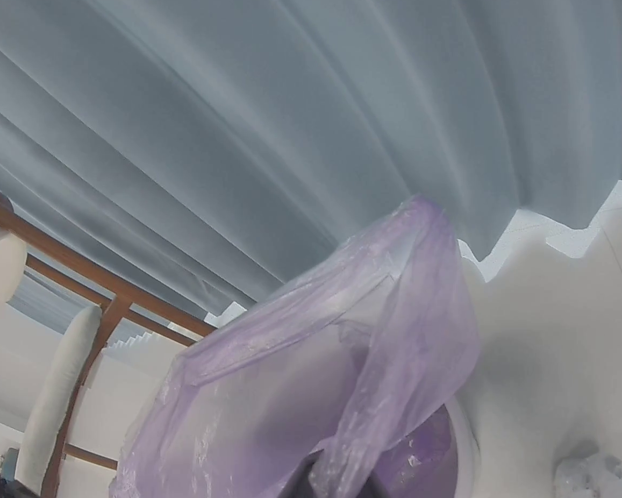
is point x=352, y=212 further away than 72 centimeters from cam
Reply YES or NO.

NO.

Please report the distance between the lens and point x=471, y=115.

29.2 centimeters.

Let me know whether point x=326, y=54 is farther from the camera than 80 centimeters. Reply YES or NO.

NO.

What's the camera depth reading for point x=134, y=352?

133.1 centimeters.

